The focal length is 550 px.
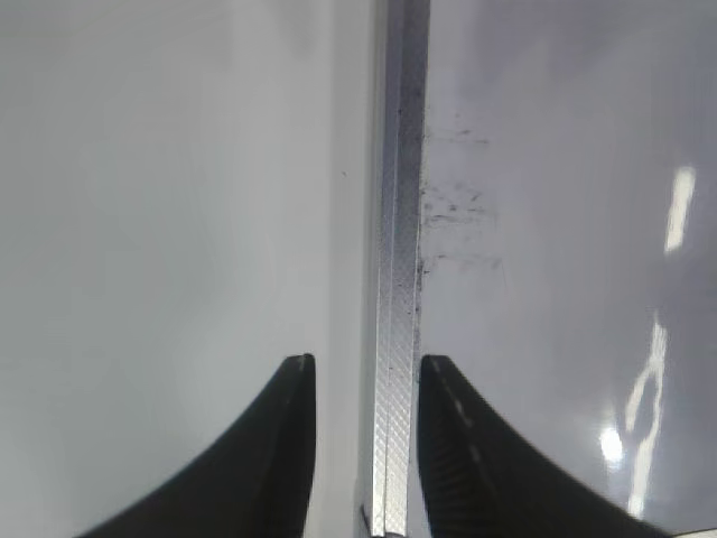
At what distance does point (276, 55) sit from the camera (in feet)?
0.687

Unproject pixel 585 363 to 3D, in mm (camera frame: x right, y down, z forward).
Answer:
(108, 54, 265)

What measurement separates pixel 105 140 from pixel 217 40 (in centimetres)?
5.5

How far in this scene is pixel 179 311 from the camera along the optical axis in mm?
222

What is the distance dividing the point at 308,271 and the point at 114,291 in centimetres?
7.5

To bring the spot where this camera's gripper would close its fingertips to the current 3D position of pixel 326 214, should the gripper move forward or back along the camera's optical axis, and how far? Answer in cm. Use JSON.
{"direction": "forward", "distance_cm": 10.6}

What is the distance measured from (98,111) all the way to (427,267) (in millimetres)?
141

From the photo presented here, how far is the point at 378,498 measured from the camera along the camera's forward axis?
25.6cm

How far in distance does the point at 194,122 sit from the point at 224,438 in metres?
0.152

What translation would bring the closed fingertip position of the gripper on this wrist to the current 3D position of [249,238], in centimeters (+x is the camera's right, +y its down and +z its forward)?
(-4.7, -4.0, 10.2)

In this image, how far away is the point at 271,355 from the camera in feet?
0.769

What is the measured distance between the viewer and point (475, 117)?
22.7cm

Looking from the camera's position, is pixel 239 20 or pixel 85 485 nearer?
pixel 239 20

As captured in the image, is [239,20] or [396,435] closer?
[239,20]

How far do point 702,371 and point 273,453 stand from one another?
10.88 inches

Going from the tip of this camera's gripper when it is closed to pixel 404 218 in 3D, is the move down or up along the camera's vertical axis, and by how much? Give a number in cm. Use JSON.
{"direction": "up", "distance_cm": 4.9}

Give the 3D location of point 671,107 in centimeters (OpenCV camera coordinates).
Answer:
(13.7, -6.3, 24.4)

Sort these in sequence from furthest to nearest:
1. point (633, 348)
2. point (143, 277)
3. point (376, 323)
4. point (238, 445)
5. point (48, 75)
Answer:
1. point (633, 348)
2. point (376, 323)
3. point (143, 277)
4. point (48, 75)
5. point (238, 445)

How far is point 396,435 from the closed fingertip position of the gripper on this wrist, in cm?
14.1

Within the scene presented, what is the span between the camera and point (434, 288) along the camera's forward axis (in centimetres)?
24.0

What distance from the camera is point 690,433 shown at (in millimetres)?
289

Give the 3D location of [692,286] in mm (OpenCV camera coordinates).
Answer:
(161, 17, 267)

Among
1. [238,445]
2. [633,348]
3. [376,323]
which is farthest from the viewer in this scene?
[633,348]

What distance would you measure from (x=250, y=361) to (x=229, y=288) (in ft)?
0.109

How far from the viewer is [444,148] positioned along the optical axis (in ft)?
0.745

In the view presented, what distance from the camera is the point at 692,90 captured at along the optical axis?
9.62 inches

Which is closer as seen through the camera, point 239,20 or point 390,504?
point 239,20
